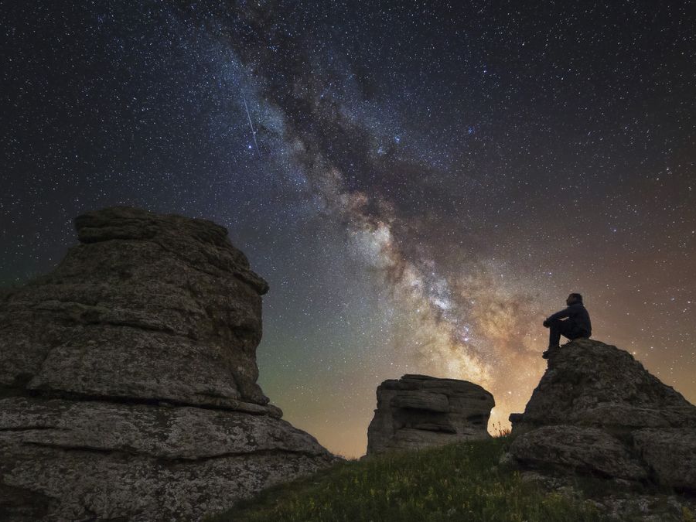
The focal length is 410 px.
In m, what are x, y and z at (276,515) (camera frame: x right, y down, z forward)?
(-1.49, 5.50, 8.95)

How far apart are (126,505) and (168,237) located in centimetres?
1024

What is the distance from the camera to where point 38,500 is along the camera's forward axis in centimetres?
973

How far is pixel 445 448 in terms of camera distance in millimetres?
12950

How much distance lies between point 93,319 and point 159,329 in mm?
1949

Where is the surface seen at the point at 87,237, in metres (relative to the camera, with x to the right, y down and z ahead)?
(-10.34, -0.96, 17.50)

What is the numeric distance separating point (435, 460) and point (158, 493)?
7045mm

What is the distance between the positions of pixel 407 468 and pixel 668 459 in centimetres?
597

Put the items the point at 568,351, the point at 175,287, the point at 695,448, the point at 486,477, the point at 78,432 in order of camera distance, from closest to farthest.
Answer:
the point at 695,448 → the point at 486,477 → the point at 78,432 → the point at 568,351 → the point at 175,287

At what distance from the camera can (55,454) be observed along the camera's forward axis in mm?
10554

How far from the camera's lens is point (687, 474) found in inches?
287

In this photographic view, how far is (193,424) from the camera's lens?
12.1 metres

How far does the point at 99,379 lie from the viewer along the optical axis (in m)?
12.4

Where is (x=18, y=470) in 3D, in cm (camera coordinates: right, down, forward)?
(-744, 479, 1008)

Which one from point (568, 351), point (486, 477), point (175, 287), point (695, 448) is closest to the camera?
point (695, 448)

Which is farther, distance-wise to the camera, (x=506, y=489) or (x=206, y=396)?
(x=206, y=396)

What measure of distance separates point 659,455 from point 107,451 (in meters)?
12.9

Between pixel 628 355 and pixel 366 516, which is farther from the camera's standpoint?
pixel 628 355

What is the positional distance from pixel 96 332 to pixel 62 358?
3.78 ft

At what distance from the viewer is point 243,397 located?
15.1 meters

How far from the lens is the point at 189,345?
14522 mm

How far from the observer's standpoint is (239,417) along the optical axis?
1338 cm

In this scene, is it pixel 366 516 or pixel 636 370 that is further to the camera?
pixel 636 370
